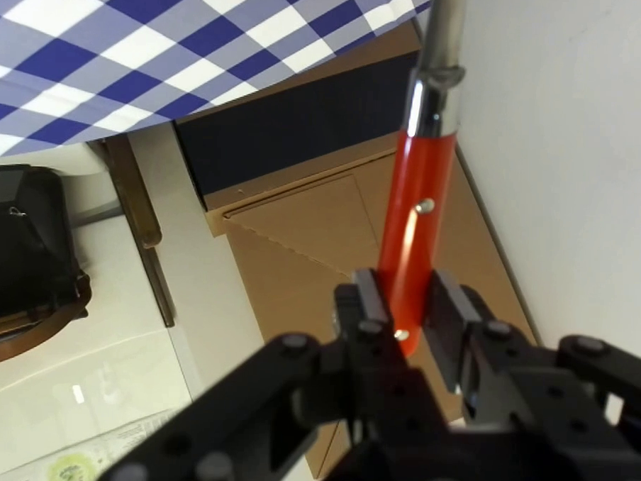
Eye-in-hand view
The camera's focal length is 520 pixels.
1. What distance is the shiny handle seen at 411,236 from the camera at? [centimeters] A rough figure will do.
Somewhere near 14 centimeters.
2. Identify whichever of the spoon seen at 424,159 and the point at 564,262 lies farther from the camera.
Farther: the point at 564,262
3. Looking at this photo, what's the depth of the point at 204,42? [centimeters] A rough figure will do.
Roughly 42 centimeters from the viewpoint.
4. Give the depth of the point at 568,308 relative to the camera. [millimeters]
Around 941 millimeters.
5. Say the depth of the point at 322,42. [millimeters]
The depth is 502 millimeters.
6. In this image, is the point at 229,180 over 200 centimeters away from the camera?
no
